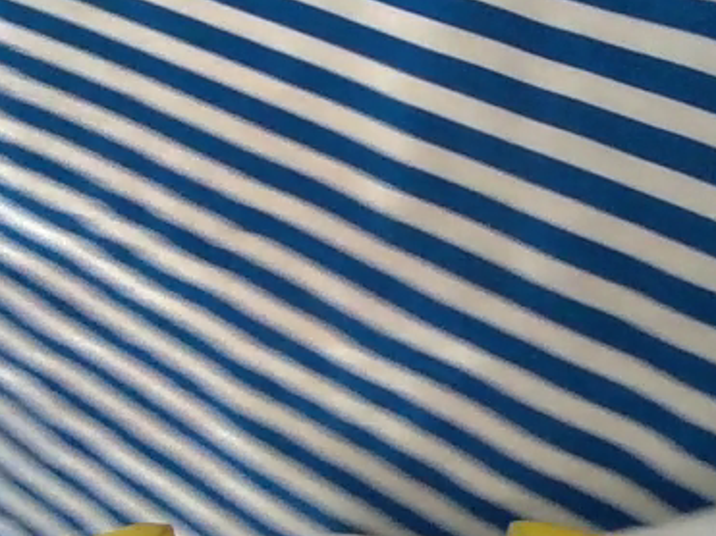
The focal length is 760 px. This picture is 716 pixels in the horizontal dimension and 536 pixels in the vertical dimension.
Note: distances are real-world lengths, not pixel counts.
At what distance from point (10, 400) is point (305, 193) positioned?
0.314 ft

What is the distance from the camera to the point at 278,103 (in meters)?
0.143

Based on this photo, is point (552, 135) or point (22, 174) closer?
point (552, 135)

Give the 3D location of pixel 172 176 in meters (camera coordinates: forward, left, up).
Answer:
(0.154, 0.038, 0.019)

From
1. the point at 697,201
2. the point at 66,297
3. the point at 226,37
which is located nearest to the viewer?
the point at 697,201

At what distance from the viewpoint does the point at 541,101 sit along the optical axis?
0.123 meters

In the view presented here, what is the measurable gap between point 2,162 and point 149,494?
3.30 inches

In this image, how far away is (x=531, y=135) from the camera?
0.125 meters

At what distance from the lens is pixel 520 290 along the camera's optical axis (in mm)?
128

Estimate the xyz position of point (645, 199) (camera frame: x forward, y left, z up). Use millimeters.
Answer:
(119, -44, 11)

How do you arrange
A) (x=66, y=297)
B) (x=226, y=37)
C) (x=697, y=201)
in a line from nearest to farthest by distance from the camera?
(x=697, y=201) < (x=226, y=37) < (x=66, y=297)

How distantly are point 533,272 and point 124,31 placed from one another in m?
0.096

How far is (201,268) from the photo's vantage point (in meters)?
0.154

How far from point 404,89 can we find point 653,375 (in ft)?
0.205

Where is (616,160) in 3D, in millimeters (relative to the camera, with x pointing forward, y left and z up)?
(120, -40, 17)

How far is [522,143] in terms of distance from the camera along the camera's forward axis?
0.125m

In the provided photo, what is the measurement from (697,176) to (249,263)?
0.080 metres

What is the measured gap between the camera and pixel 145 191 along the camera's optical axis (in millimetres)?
158

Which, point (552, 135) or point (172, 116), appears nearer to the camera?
point (552, 135)

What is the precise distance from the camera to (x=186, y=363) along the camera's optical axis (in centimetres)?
15.8

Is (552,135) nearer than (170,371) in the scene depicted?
Yes

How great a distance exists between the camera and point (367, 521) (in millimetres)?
144

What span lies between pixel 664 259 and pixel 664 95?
0.025 m
